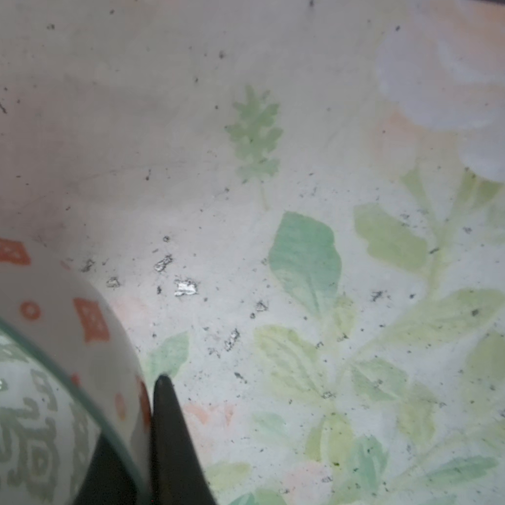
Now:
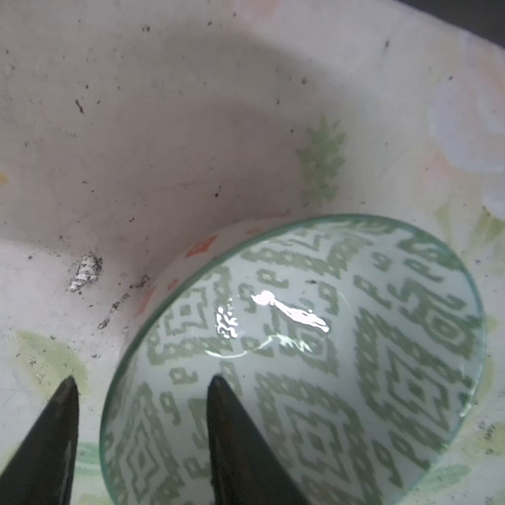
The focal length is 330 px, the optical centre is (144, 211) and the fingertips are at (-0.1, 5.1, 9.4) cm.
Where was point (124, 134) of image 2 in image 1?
[47, 128]
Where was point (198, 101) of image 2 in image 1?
[113, 89]
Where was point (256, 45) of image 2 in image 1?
[163, 26]
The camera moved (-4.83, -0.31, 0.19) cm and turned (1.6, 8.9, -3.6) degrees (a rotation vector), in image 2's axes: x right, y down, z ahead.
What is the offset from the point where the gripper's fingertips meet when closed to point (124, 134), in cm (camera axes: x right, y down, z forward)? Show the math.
In image 1: (47, 128)
Lens distortion: small
Without the rotation = (47, 128) rotated by (-1.6, -8.9, 3.6) degrees = (-5, 125)
Parallax in x = -5 - 124 = -129 px
Pixels from centre = -5 - 144 = -149 px
Depth = (focal length · move right - pixels from centre · move ahead) / parallax = (330 · (-4.83) - (-149) · 0.19) / (-129) = (-1593.9 - (-28.31)) / (-129) = -1565.59 / (-129) = 12.1 cm
Right of the camera = (x - centre x) · depth / focal length = (124 - 144) · 12.1 / 330 = -0.7 cm
Down from the camera = (y - centre y) · depth / focal length = (134 - 211) · 12.1 / 330 = -2.8 cm
From the fingertips = (right, down, depth) - fingertips = (-0.7, -2.8, 12.1) - (-0.1, 5.1, 9.4) = (-0.6, -7.9, 2.7) cm
Between the fingers? no
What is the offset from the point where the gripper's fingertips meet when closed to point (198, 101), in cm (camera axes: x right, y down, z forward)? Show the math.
In image 1: (113, 89)
Lens distortion: small
Without the rotation = (113, 89) rotated by (-1.6, -8.9, 3.6) degrees = (68, 93)
Parallax in x = 68 - 198 = -130 px
Pixels from centre = 68 - 144 = -76 px
Depth = (focal length · move right - pixels from centre · move ahead) / parallax = (330 · (-4.83) - (-76) · 0.19) / (-130) = (-1593.9 - (-14.44)) / (-130) = -1579.46 / (-130) = 12.1 cm
Right of the camera ≈ 2.0 cm
Down from the camera ≈ -3.8 cm
From the fingertips = (right, down, depth) - fingertips = (2.0, -3.8, 12.1) - (-0.1, 5.1, 9.4) = (2.1, -8.9, 2.7) cm
Between the fingers? no
